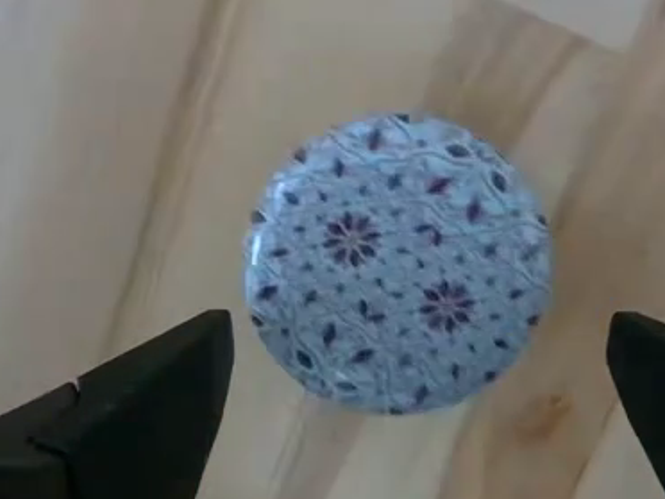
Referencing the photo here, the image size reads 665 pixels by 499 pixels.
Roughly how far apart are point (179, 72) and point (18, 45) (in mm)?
38

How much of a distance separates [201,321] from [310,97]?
0.067m

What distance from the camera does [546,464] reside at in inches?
6.61

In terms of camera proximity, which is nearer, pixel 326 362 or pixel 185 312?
pixel 326 362

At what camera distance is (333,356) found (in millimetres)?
114

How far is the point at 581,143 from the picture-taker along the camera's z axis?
5.72 inches

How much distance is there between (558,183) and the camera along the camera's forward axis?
14.8cm

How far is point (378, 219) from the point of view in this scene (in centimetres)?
11.0

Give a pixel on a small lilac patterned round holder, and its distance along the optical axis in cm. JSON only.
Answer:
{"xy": [399, 256], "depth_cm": 11.0}

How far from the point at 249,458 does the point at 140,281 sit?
5.9 centimetres

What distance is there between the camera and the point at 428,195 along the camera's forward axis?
109mm

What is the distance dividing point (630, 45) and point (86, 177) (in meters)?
0.141

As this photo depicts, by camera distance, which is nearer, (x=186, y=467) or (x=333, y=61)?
(x=186, y=467)

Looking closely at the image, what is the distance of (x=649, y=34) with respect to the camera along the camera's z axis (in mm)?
138

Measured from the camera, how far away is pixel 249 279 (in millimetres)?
114

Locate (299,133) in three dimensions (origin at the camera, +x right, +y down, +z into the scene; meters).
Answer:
(-0.008, -0.029, 0.146)

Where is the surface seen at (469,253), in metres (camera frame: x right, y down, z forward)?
(0.027, 0.001, 0.111)
